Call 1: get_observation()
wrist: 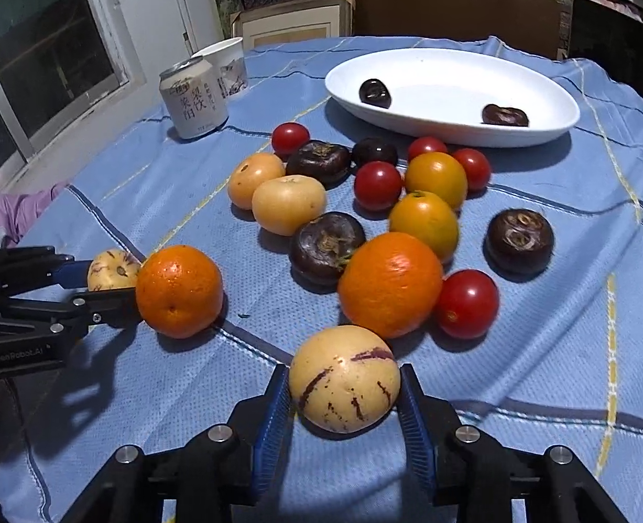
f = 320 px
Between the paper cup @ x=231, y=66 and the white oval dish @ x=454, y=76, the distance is 11.2 inches.
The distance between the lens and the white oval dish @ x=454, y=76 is 13.0 inches.
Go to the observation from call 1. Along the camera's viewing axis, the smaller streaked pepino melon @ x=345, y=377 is 3.9 inches out.
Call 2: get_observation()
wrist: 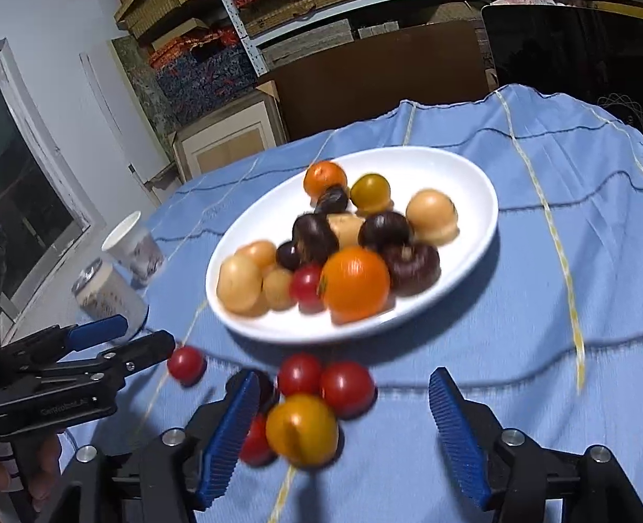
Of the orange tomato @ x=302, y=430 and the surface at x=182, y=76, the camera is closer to the orange tomato @ x=302, y=430.
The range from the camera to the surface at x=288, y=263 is 10.2 inches.
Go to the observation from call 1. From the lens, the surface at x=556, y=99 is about 9.5 inches away.
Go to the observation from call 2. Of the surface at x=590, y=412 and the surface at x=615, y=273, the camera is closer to the surface at x=590, y=412.
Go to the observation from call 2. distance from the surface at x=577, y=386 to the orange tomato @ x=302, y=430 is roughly 5.4 inches
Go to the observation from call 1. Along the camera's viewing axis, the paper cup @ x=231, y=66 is 14.2 inches out.
